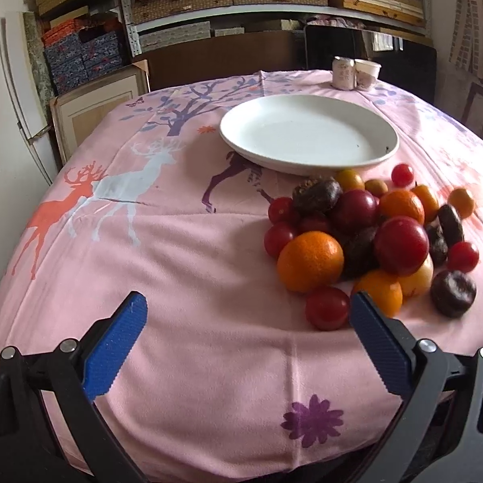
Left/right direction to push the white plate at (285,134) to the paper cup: right.
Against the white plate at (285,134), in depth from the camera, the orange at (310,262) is closer.
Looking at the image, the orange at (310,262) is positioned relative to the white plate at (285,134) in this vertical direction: down.
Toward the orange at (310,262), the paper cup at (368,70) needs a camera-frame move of 28.2 cm left, 43.6 cm down and 35.5 cm back.
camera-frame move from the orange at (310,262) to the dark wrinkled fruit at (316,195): 1.4 cm right, 4.6 cm up and 3.3 cm forward
